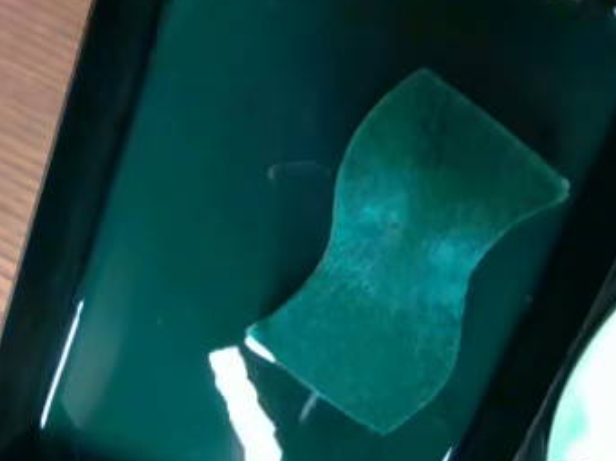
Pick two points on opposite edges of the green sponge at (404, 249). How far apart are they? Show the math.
Real span ~ 12.5 cm
Edges: (314, 389), (490, 117)
Span in the image = sqrt((490 - 314)**2 + (389 - 117)**2) = 324 px
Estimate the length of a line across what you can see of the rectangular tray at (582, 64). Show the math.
Real span ~ 19.0 cm
Edges: (47, 173), (580, 322)
Span in the image = sqrt((580 - 47)**2 + (322 - 173)**2) = 553 px
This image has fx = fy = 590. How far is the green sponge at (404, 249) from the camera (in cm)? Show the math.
Depth = focal length * real span / span in the image = 590 * 12.5 / 324 = 22.8 cm
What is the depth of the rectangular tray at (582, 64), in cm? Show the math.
Depth = focal length * real span / span in the image = 590 * 19.0 / 553 = 20.3 cm
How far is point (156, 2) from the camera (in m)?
0.210
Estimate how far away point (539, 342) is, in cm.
22.1
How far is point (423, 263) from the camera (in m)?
0.226
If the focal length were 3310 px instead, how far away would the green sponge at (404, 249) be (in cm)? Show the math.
Depth = focal length * real span / span in the image = 3310 * 12.5 / 324 = 127.7 cm
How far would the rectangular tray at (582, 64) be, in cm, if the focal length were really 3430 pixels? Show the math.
Depth = focal length * real span / span in the image = 3430 * 19.0 / 553 = 117.8 cm
